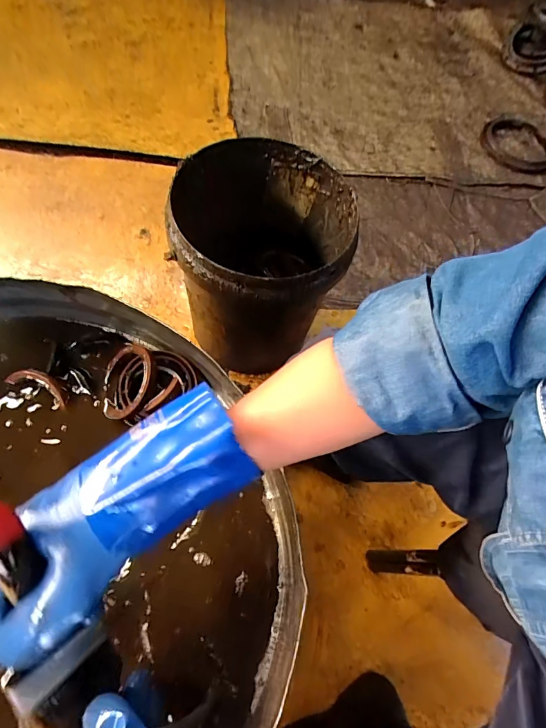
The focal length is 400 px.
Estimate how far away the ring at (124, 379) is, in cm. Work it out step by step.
Edges: (135, 343), (118, 420)
True size ≈ 9.0 cm
Size in pixels = √((135 − 118)² + (420 − 343)²) = 79 px
Depth = focal length × true size ÷ size in pixels = 400 × 9.0 ÷ 79 = 45.6 cm
